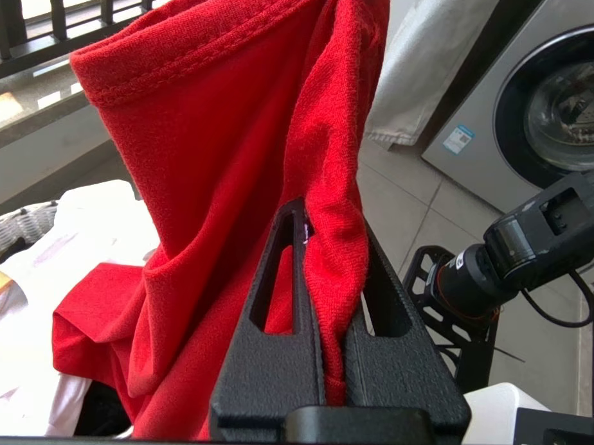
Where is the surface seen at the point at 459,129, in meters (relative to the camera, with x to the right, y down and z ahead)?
(0.559, -0.320, 1.455)

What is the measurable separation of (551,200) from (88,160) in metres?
1.002

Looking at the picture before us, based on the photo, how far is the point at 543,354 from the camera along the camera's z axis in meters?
1.277

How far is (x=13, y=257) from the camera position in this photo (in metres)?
0.544

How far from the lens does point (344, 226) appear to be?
8.9 cm

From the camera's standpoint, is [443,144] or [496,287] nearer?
[496,287]

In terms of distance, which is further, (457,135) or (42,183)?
(457,135)

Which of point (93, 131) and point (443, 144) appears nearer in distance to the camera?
point (93, 131)

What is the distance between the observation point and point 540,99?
135.8 centimetres

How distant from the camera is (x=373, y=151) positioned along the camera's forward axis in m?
1.546

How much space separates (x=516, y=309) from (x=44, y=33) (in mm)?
1499

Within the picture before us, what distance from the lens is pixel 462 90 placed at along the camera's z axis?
4.750 ft

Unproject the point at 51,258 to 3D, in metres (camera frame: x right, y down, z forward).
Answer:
(-0.342, 0.050, 0.561)

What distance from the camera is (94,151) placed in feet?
3.388

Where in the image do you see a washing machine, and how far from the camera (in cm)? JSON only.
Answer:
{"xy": [563, 101], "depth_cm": 139.3}

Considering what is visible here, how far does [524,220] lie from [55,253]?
1.962 feet

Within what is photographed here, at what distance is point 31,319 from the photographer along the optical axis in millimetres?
522

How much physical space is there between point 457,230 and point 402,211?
0.209 meters
